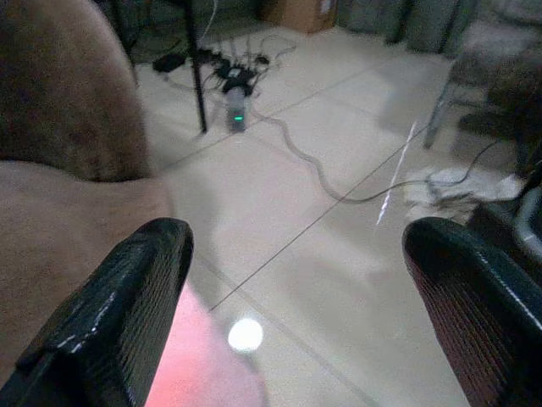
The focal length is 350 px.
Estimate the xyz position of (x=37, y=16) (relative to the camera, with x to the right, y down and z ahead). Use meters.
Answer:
(-0.341, -0.275, 0.506)

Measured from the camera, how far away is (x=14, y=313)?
15.72 inches

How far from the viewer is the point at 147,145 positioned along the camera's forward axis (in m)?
0.620

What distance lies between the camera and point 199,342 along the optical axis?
1.542 feet

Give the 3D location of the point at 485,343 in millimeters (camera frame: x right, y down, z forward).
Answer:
(41, 27, 67)

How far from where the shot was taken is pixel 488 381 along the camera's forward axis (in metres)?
0.066

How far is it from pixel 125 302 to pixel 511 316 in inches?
2.69

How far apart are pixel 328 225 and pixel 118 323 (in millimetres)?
1043

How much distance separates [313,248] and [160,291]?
95.5 centimetres

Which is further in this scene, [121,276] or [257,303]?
[257,303]

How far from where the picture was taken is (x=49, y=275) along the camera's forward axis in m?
0.437

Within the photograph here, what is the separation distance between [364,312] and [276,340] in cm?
23.0

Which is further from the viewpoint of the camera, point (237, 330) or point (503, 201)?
point (237, 330)

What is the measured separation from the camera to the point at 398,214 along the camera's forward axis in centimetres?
112.8

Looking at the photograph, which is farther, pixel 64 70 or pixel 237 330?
pixel 237 330

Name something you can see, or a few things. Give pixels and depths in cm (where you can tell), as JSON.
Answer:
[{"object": "grey cable", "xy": [318, 168]}, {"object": "dark table leg", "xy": [196, 68], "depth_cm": 127.6}, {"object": "power strip", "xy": [237, 110], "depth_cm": 141.9}, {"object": "brown sofa", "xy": [58, 169], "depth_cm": 61.9}]

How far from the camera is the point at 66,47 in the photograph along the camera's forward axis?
0.508 meters

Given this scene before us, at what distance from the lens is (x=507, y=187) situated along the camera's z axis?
1.174 metres
